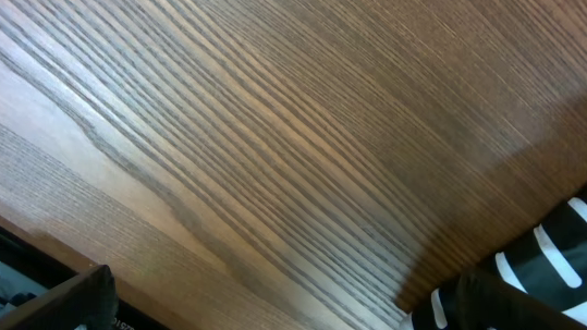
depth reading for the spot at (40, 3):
0.207 m
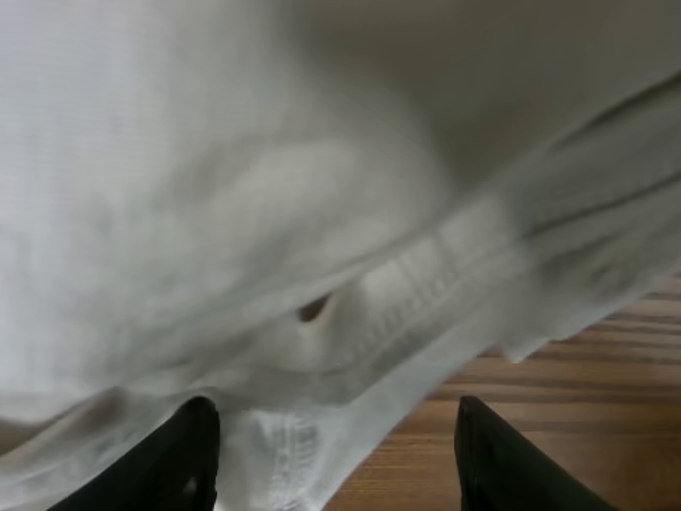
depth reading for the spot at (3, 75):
0.098 m
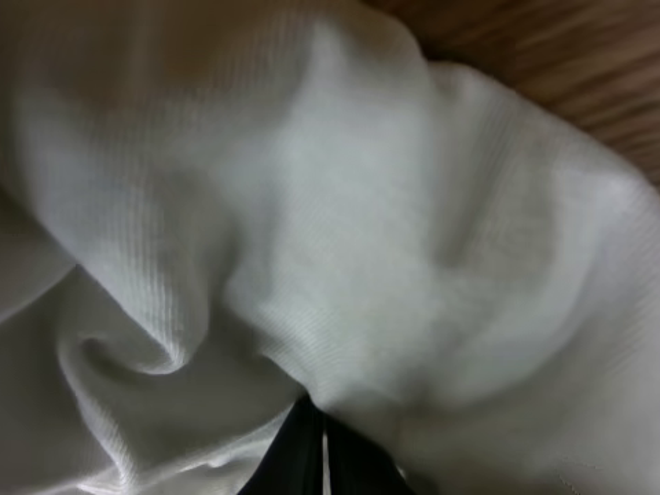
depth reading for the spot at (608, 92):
0.055 m
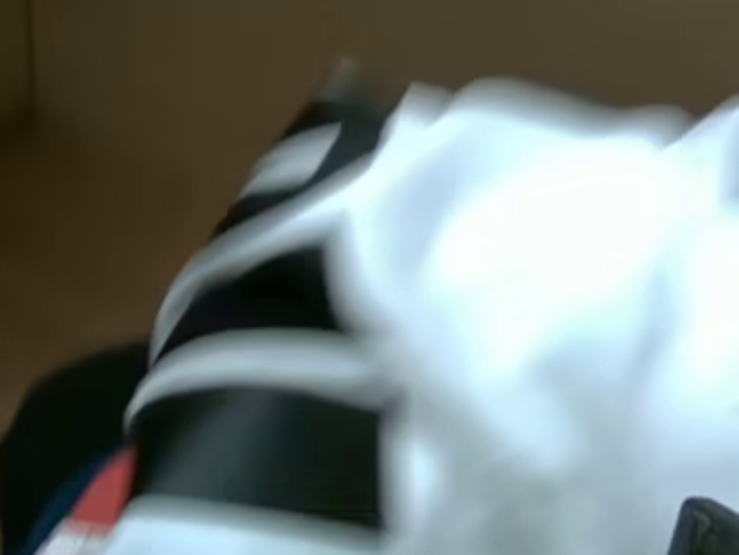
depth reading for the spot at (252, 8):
0.352 m
